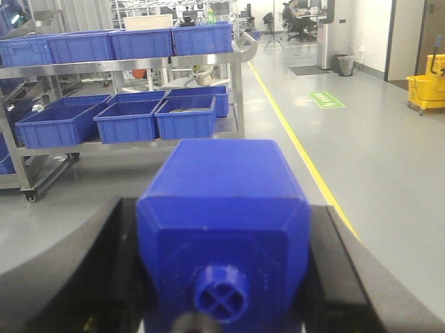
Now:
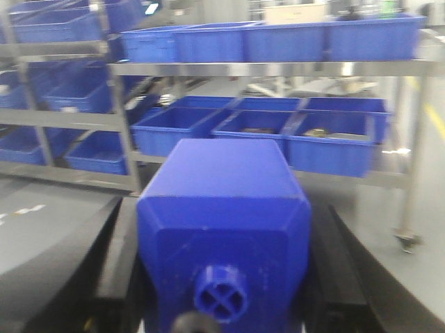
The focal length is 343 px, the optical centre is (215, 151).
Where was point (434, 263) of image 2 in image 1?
[366, 231]
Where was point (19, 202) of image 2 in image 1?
out of view
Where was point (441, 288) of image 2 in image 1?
[372, 250]
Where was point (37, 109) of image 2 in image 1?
out of view
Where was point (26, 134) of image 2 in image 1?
out of view
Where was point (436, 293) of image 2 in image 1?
hidden
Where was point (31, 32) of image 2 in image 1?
out of view
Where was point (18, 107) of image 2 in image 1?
out of view
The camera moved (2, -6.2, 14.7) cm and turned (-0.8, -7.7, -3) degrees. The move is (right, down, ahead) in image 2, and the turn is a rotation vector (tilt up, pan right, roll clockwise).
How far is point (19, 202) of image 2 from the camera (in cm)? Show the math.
Match in image 1: out of view, so can't triangulate
Estimated depth ~ 231.2 cm
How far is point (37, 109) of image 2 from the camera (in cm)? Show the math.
Match in image 1: out of view, so can't triangulate
Estimated depth ~ 219.4 cm
